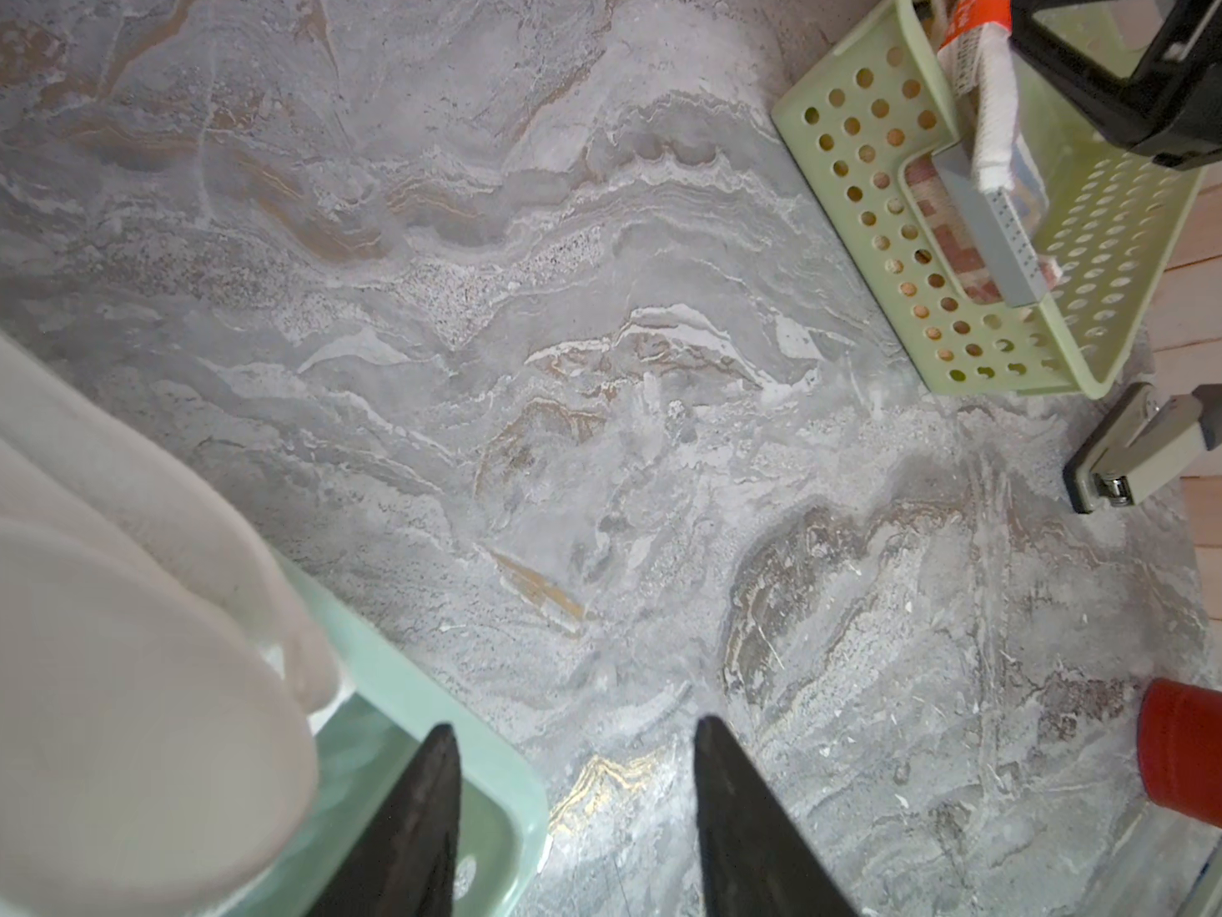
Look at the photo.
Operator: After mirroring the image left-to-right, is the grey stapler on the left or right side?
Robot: left
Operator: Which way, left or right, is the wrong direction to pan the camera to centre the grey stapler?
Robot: left
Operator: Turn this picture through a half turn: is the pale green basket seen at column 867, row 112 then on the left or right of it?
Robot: left
